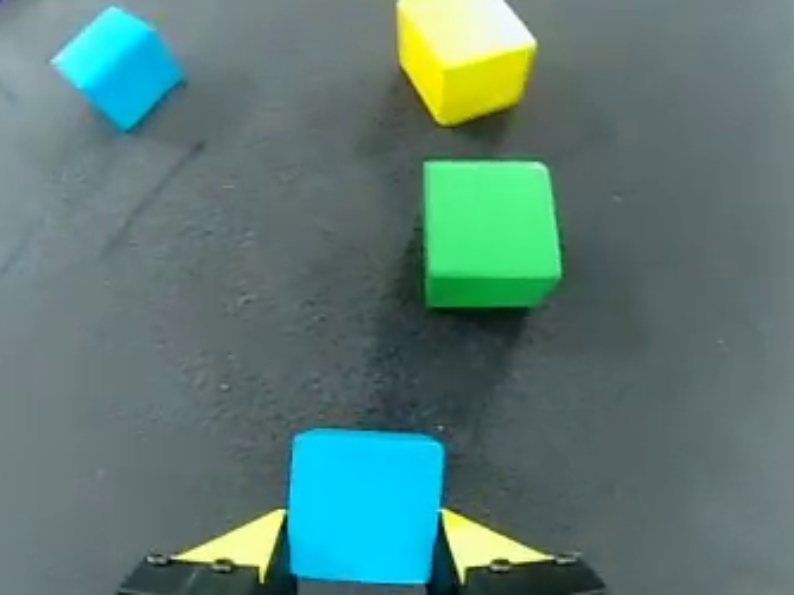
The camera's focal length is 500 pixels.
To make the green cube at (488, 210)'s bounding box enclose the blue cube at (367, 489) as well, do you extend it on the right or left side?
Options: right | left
left

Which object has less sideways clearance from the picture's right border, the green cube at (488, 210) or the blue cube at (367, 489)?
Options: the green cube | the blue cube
the green cube

